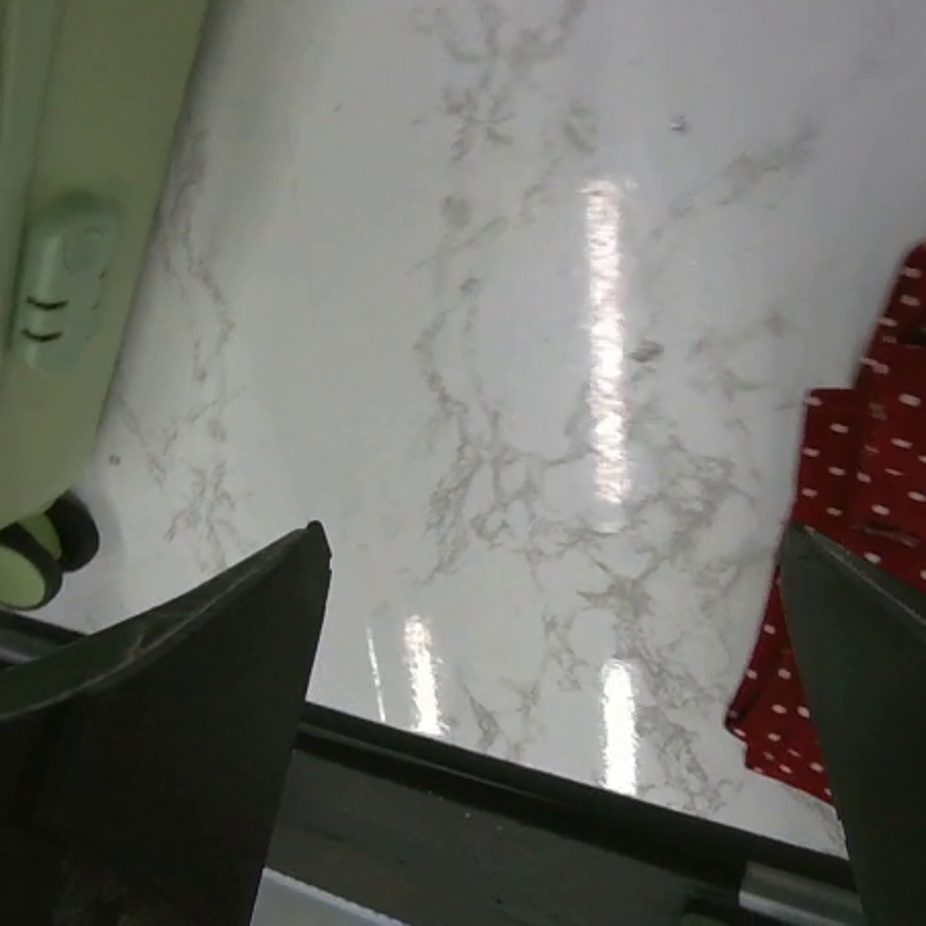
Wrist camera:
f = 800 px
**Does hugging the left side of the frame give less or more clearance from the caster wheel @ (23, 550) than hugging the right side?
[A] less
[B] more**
[A]

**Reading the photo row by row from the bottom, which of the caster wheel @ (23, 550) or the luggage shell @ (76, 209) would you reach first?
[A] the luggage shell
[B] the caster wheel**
[B]

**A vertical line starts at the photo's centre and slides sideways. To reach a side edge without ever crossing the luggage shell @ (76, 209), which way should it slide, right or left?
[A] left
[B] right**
[B]

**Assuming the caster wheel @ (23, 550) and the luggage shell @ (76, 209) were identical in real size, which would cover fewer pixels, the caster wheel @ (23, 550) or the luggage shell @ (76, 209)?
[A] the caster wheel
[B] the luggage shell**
[A]

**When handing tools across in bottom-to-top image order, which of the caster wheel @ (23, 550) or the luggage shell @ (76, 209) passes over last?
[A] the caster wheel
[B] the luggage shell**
[B]

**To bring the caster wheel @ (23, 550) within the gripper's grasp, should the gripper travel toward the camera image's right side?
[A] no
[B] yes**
[A]

